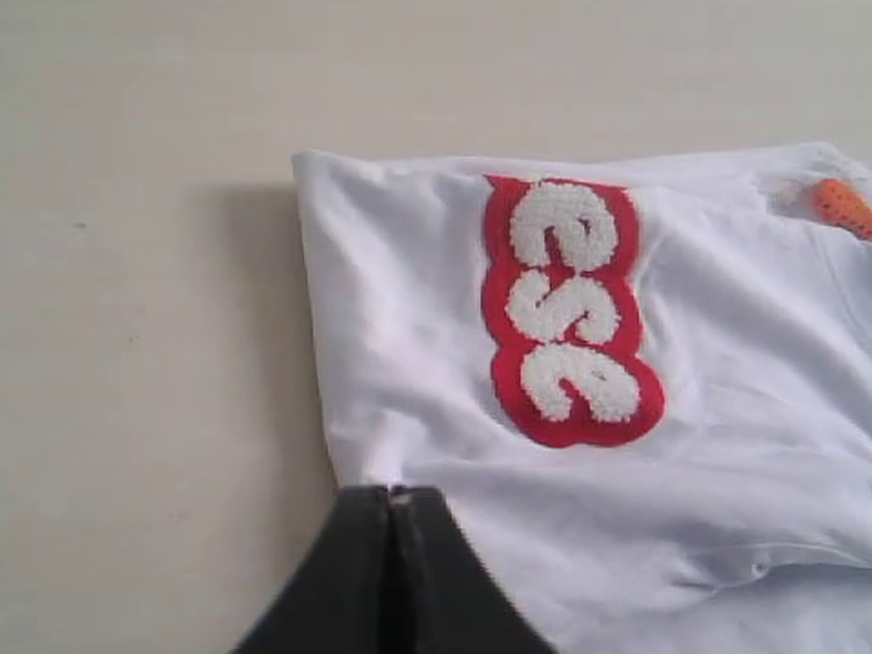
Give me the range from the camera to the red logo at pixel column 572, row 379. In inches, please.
13.9 in.
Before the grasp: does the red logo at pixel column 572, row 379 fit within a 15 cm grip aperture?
Yes.
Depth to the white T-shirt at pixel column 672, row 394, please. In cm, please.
35.9 cm.
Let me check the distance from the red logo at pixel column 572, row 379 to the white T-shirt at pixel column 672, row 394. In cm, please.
4.2 cm.
